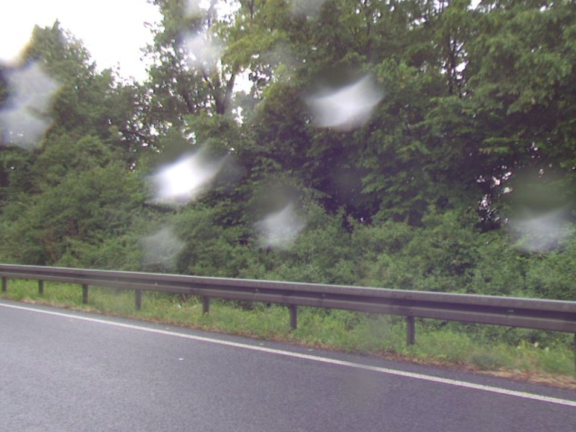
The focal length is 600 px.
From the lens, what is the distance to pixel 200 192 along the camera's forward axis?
14979mm

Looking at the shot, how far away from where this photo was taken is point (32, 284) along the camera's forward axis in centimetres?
1714

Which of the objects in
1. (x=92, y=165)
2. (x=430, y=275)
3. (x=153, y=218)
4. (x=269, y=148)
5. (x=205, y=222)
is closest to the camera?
(x=430, y=275)

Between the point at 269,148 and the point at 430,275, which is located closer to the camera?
the point at 430,275

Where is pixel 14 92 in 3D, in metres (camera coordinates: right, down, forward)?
(-10.96, -4.85, 24.93)

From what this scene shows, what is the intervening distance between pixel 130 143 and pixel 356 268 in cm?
2343

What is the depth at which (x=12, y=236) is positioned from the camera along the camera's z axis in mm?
18096

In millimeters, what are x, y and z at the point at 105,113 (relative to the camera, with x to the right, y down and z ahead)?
(-8459, -4638, 28608)

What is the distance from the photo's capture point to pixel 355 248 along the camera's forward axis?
1162 centimetres

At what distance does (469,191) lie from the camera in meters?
11.6

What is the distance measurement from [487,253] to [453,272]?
0.82 meters

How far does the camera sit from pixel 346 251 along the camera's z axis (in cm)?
1124

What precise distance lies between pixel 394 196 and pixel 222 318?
396cm

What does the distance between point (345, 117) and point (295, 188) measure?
73.6 inches

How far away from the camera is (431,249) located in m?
10.0

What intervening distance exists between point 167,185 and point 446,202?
773cm

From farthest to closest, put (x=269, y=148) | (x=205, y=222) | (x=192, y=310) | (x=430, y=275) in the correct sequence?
(x=269, y=148) → (x=205, y=222) → (x=192, y=310) → (x=430, y=275)

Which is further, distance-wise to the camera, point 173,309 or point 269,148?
point 269,148

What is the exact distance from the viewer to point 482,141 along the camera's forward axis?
11218mm

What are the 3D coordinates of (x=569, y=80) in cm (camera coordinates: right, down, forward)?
(461, -216, 967)

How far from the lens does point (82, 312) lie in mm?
11541

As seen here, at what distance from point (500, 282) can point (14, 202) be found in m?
21.0

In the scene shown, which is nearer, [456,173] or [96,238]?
[456,173]
